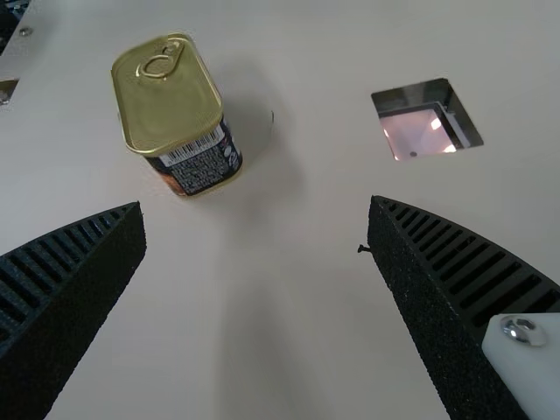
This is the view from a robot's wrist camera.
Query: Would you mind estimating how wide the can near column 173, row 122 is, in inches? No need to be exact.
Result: It measures about 2 inches.
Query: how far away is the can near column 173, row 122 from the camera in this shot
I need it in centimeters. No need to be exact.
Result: Approximately 18 centimeters.
